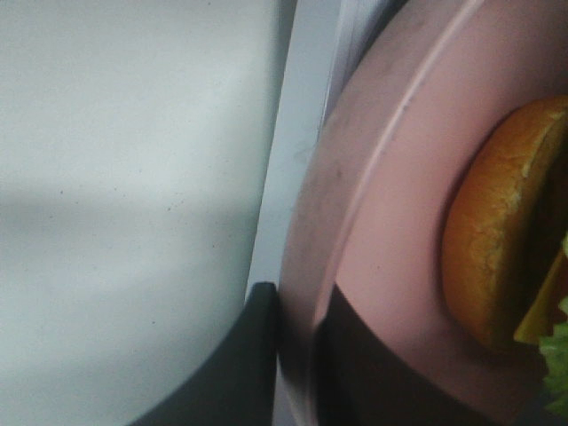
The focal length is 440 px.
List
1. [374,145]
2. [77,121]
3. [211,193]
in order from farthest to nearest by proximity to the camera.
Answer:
[211,193], [77,121], [374,145]

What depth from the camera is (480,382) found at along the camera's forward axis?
7.23 inches

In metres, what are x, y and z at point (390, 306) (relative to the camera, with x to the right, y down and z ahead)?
(0.037, 0.039, 0.156)

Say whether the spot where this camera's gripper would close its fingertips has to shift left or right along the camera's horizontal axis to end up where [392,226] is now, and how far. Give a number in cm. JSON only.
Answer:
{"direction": "right", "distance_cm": 3.6}

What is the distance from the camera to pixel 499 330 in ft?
0.536

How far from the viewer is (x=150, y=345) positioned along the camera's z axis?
6.79 inches

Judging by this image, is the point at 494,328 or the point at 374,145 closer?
the point at 374,145

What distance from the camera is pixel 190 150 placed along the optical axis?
0.549ft

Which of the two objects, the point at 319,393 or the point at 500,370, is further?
the point at 500,370

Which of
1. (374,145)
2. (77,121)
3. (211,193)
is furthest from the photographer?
(211,193)

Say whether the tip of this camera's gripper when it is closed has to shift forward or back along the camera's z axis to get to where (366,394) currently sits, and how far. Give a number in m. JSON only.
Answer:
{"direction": "back", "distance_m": 0.052}

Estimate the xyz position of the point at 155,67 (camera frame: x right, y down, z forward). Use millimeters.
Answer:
(-44, -45, 154)

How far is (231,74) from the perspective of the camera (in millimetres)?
172

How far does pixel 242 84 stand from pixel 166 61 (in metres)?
0.032

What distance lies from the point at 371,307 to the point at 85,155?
4.16 inches

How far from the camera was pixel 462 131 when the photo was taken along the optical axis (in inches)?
6.09

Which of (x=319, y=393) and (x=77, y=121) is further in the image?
(x=77, y=121)

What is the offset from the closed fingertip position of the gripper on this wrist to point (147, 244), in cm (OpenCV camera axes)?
(-5.1, -1.4, 4.4)

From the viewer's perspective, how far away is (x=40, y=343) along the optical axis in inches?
5.78

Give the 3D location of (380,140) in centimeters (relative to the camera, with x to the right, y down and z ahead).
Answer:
(1.8, -1.0, 8.2)

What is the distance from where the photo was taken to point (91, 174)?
0.147 meters

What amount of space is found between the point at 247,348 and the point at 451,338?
0.123 meters

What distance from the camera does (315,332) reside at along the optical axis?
0.299 ft

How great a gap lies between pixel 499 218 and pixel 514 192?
0.010 metres

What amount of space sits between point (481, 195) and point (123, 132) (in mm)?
126

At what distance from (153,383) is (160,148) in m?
0.093

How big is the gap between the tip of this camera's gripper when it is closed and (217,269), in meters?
0.070
